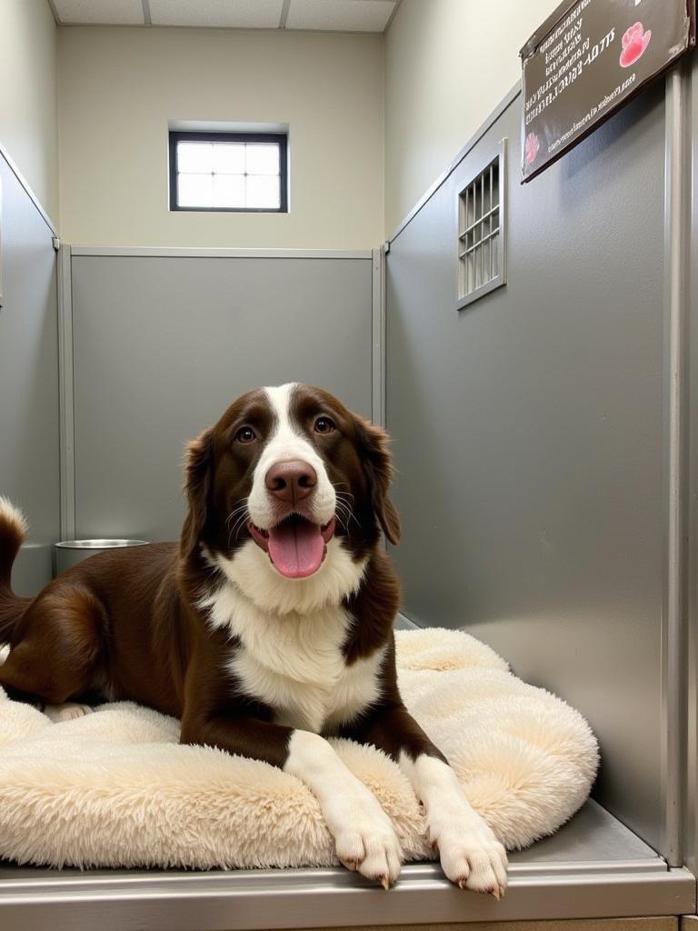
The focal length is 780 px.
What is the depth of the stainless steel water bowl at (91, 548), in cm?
293.2
